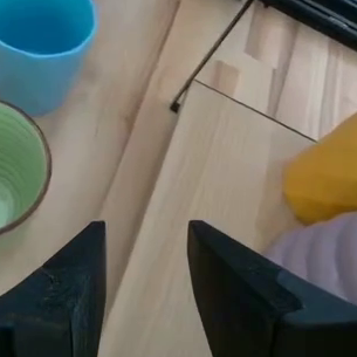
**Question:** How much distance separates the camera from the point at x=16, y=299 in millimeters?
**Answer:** 59

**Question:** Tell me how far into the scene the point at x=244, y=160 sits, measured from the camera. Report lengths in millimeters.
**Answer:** 351

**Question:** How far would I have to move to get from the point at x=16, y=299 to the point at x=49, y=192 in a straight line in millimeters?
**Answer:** 266

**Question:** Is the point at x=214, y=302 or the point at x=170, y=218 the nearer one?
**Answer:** point at x=214, y=302

